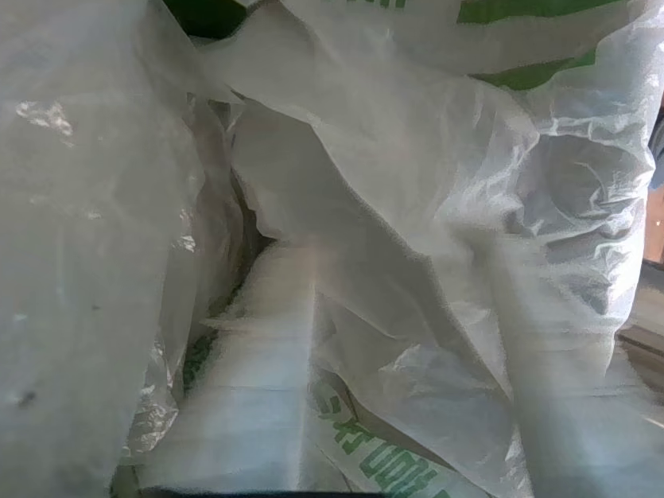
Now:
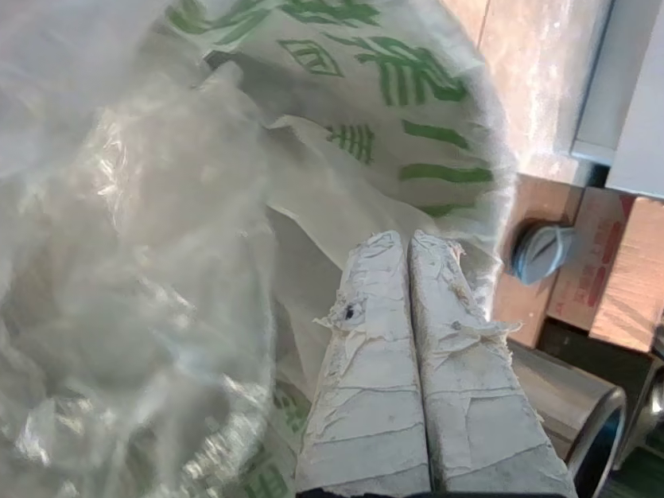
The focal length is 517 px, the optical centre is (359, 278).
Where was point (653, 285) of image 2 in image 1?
out of view
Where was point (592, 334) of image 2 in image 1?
out of view
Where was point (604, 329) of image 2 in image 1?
out of view
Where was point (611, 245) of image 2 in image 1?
out of view
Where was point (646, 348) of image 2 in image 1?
out of view
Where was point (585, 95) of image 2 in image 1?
out of view
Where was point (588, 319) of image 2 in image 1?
out of view
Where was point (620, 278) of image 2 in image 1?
out of view
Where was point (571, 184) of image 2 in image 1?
out of view
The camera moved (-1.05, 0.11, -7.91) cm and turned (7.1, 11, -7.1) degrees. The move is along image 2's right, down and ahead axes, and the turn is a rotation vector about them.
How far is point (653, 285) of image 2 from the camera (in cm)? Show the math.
In image 1: out of view, so can't triangulate
Estimated depth ~ 99.3 cm
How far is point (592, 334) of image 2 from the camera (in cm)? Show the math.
In image 1: out of view, so can't triangulate
Estimated depth ~ 107.1 cm
